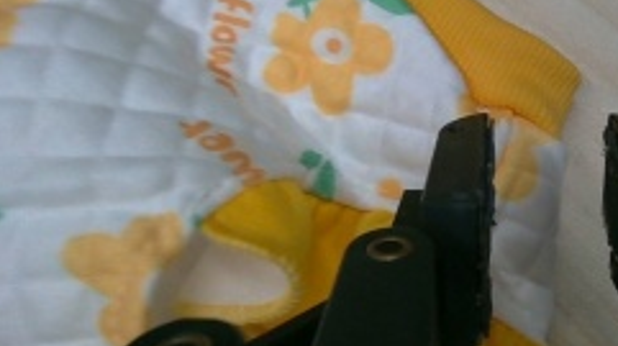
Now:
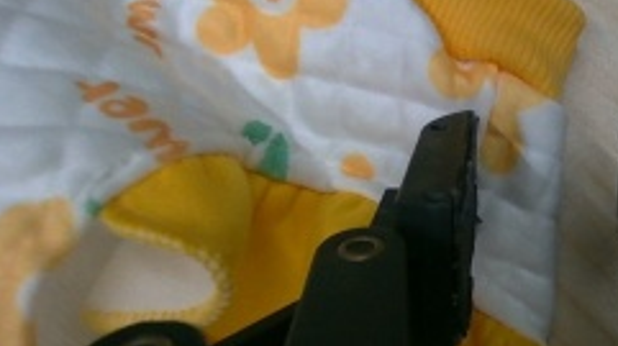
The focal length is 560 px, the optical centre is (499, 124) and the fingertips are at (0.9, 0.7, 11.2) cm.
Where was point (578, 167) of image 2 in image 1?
[574, 200]
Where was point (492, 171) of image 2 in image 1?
[507, 198]
